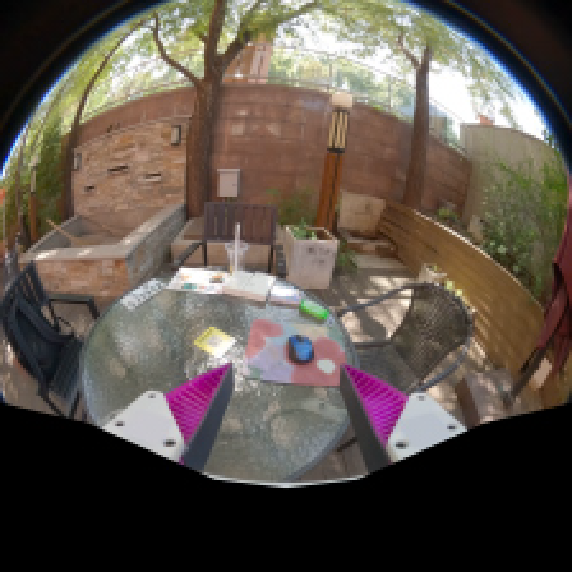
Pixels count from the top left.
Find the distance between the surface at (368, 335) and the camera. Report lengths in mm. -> Roughly 1689 mm.
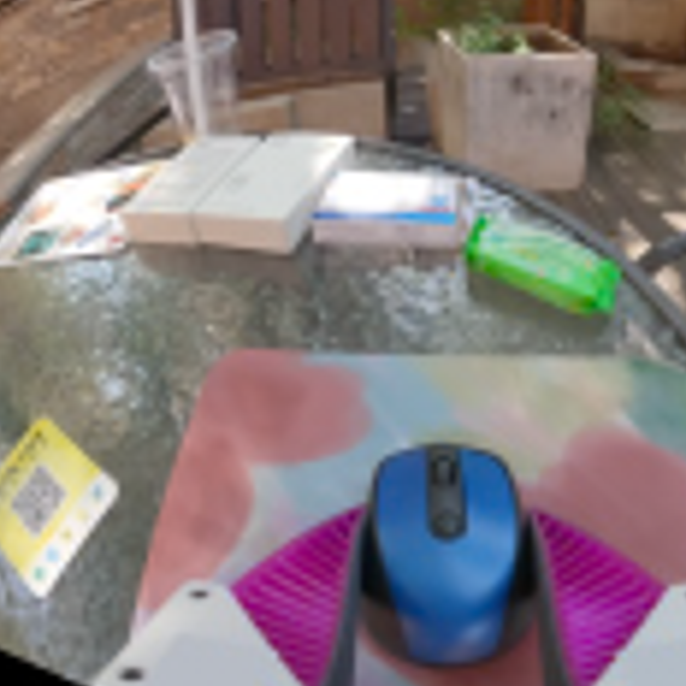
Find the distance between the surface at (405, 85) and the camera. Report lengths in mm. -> Roughly 818 mm.
